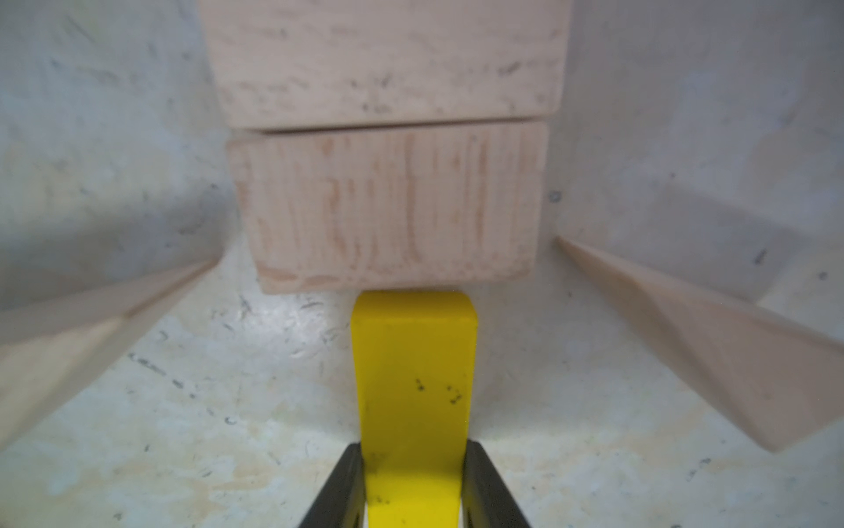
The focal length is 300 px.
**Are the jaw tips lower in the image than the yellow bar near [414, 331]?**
yes

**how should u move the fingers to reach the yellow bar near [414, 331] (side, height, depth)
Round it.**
left by 0 cm, up by 5 cm and back by 1 cm

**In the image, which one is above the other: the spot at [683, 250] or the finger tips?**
the spot at [683, 250]

